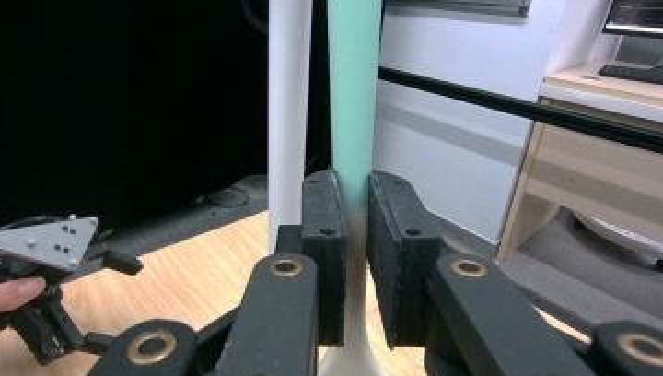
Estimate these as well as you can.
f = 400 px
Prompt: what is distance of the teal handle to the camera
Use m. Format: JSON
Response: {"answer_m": 0.085}

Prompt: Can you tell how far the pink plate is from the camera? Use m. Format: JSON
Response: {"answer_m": null}

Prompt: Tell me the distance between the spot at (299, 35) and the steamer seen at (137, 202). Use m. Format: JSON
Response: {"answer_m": null}

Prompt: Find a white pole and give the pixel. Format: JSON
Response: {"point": [290, 96]}

